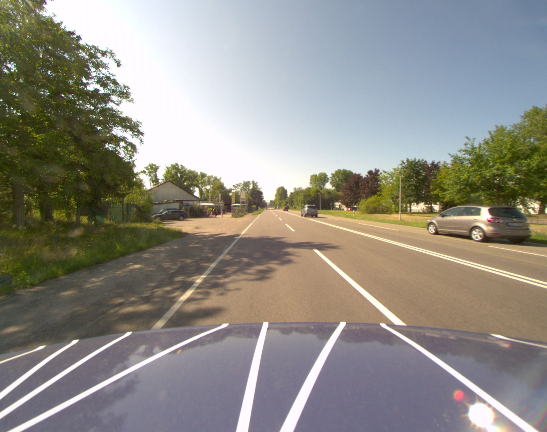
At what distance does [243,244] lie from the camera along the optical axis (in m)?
10.2

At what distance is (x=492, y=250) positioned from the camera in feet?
28.1

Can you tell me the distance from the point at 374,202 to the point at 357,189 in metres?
25.2

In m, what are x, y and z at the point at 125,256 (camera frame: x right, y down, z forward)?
(-5.27, 1.42, 7.98)

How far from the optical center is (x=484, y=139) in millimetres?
22998

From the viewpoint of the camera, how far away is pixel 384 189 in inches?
1805

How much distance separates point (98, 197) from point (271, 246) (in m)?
12.2

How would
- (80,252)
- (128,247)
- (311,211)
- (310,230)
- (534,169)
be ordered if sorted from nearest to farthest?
(80,252)
(128,247)
(310,230)
(534,169)
(311,211)

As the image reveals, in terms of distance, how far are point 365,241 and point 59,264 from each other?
10787 mm

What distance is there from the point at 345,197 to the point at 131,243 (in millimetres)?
70708

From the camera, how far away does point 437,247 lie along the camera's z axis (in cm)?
872

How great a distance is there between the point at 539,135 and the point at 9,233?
59.9 m

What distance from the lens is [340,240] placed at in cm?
1068

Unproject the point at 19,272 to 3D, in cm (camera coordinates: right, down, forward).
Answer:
(-615, 136, 537)

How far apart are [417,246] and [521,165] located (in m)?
19.8

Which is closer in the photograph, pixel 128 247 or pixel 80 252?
pixel 80 252

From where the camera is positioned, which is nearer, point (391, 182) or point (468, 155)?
point (468, 155)

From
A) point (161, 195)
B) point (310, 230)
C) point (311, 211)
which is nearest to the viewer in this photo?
point (310, 230)

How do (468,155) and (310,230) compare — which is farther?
(468,155)

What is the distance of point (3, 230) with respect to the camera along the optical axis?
10.8m

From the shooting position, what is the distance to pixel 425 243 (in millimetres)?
9574

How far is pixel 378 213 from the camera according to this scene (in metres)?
38.5

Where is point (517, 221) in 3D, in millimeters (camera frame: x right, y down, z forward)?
(8594, 173, 8341)
